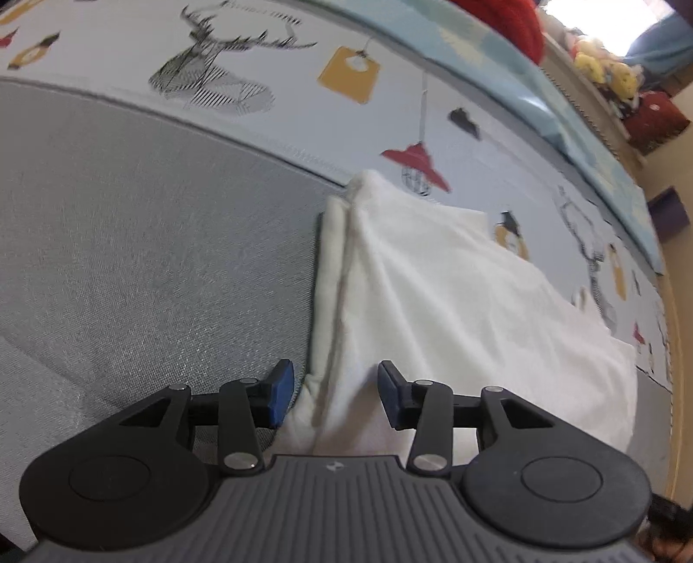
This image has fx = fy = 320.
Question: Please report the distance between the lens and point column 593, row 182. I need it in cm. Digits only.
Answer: 56.9

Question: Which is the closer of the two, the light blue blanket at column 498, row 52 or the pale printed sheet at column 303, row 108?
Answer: pale printed sheet

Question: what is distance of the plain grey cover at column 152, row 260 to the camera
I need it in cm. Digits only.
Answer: 17.8

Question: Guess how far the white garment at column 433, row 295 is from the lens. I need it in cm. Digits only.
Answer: 19.9

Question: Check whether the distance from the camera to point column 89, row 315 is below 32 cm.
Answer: yes

